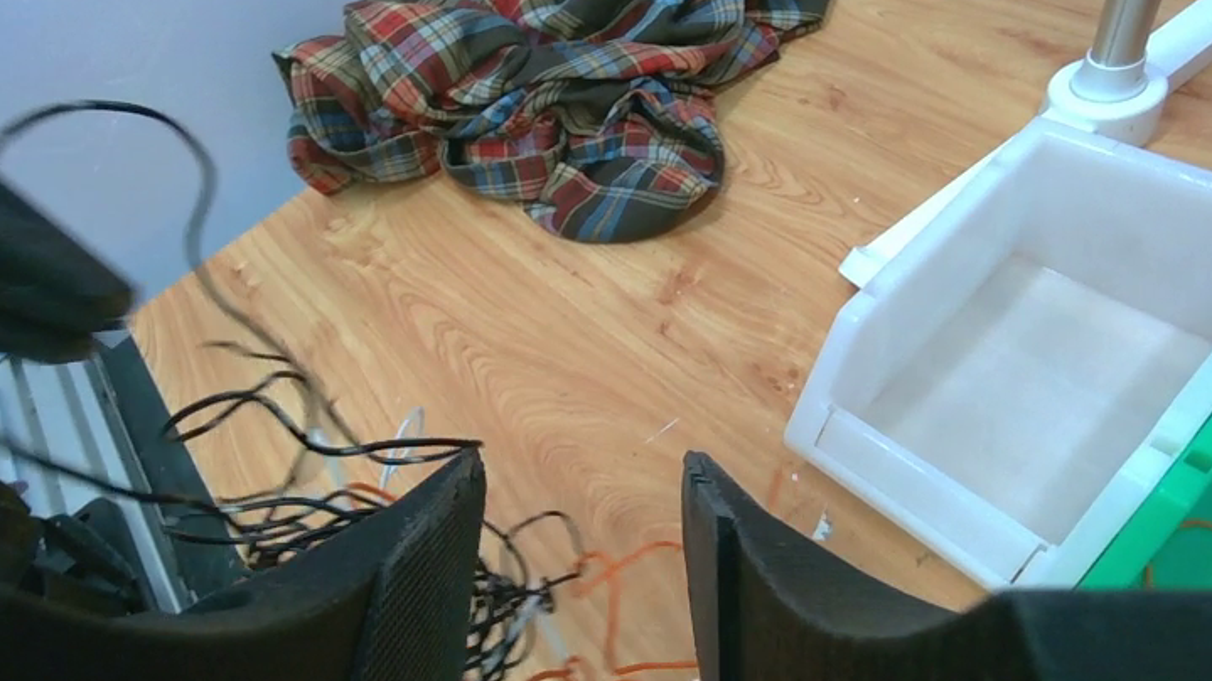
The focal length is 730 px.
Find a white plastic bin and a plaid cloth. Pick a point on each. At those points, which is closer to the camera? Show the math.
White plastic bin: at (1044, 344), depth: about 34.4 cm
Plaid cloth: at (528, 83), depth: about 46.5 cm
Depths: 34.4 < 46.5
Closer: white plastic bin
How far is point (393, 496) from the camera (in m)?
0.392
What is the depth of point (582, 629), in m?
0.326
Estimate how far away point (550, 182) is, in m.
0.473
